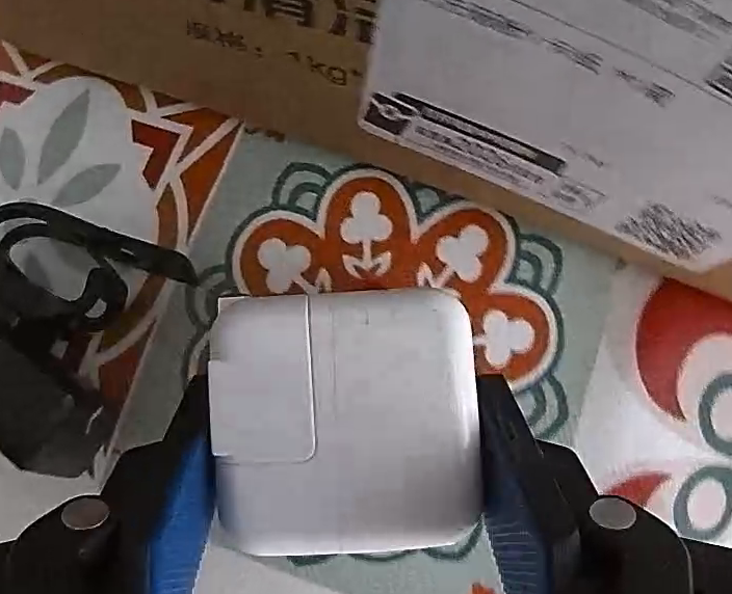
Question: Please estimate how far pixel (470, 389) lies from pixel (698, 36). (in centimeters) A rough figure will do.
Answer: 6 centimeters or so.

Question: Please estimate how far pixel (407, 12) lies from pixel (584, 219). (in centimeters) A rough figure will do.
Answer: 6 centimeters or so.

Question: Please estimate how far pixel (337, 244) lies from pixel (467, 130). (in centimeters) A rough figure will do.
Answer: 5 centimeters or so.

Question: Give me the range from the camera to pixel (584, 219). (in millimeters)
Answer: It's 117 millimeters away.

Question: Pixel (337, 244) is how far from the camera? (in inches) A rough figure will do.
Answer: It's about 5 inches away.

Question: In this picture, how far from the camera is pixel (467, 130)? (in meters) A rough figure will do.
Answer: I'd say 0.10 meters.

